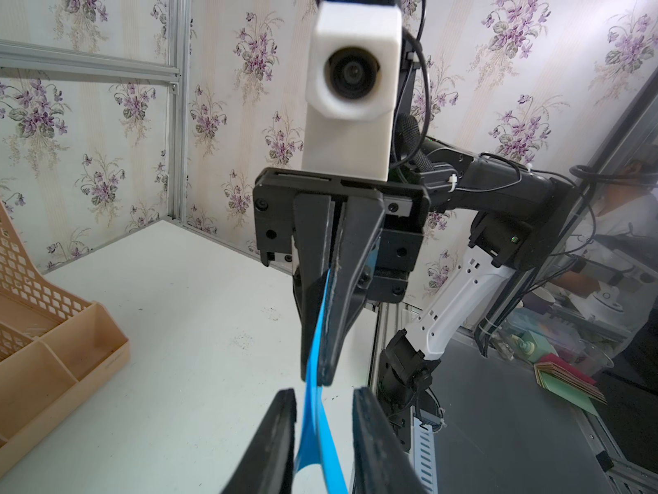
**Question:** Can you tell how far point (529,436) is from the camera (inches)? No need to be exact.
**Answer:** 24

**Question:** What's farther from the viewpoint: point (475,407) or point (79,447)?
**Answer:** point (475,407)

**Question:** Give me the direct distance from point (79,447) to point (169,392). Measure in inches. No need to be exact.
**Answer:** 5

**Question:** I'd like to know which is nearer the camera: point (624,195) or point (245,84).
**Answer:** point (624,195)

**Question:** What depth does the camera see point (653,103) at (inches)? No need to be exact.
**Answer:** 20

**Question:** What's the straight distance from point (245,84) over to point (624,195) (inches)? No need to be exact.
**Answer:** 36

**Question:** For this image, determine the depth of point (169,392). Measure in inches. No need to be exact.
**Answer:** 18

**Question:** I want to know how far point (475,407) is from point (653,103). Measure in inches. No need to be exact.
**Answer:** 26

